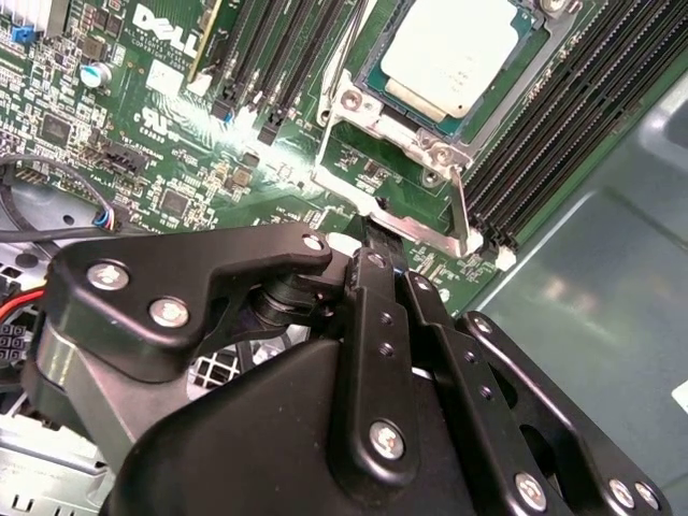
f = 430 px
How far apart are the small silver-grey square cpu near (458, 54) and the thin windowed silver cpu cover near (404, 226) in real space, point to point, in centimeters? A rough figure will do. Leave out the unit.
7

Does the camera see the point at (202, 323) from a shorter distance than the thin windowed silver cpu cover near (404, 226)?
yep

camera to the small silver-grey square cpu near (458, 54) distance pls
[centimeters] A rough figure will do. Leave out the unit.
16

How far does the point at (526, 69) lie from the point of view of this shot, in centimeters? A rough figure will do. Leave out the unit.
17

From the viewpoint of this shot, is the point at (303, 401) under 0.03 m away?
nope

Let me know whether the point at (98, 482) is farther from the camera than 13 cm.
yep

